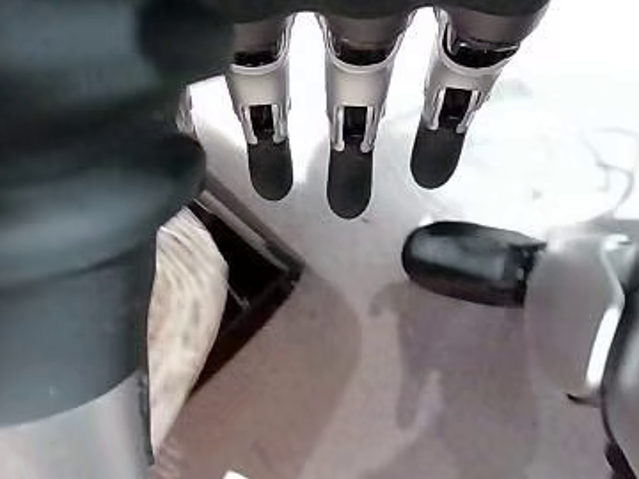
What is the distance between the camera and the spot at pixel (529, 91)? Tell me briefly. Looks like 611 millimeters.
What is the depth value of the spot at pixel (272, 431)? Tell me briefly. Close to 583 millimeters.
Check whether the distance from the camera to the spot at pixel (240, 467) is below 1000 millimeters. yes
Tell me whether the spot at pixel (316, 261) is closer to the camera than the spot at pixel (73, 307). no
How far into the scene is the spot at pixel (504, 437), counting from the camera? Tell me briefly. 565 millimeters from the camera.
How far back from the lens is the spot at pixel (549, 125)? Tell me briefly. It's roughly 606 millimeters from the lens.
